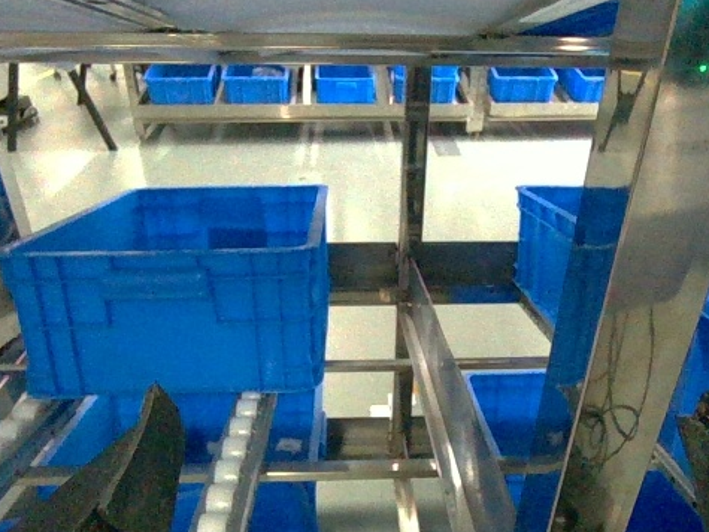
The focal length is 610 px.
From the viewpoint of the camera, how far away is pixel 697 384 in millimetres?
470

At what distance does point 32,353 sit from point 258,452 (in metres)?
0.249

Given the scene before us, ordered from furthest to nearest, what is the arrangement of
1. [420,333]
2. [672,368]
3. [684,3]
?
1. [420,333]
2. [672,368]
3. [684,3]

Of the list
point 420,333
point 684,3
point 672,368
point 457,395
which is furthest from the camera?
point 420,333

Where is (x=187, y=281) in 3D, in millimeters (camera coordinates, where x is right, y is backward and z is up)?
(-162, -598, -16)

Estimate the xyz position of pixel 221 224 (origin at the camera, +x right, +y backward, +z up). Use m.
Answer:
(-0.217, -1.008, 0.067)

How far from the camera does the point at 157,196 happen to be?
38.92 inches

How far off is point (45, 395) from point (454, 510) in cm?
42.4

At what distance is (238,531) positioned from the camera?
1.597ft

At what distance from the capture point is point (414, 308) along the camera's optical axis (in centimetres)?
88.8

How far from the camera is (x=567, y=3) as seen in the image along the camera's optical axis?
8.30 inches

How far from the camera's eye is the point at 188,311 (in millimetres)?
615

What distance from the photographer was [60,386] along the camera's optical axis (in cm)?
62.9

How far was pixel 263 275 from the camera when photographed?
600 mm

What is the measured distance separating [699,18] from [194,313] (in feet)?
1.746

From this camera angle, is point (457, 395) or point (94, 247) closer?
point (457, 395)

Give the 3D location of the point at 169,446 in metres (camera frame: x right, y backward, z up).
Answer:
(-0.029, -0.094, -0.028)

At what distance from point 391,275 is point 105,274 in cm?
52.7

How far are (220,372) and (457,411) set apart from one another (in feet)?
0.814

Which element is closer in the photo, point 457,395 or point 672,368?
point 672,368

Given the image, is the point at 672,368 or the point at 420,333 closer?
the point at 672,368

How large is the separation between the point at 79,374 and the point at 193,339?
123 millimetres

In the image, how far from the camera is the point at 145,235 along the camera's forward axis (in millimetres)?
1004
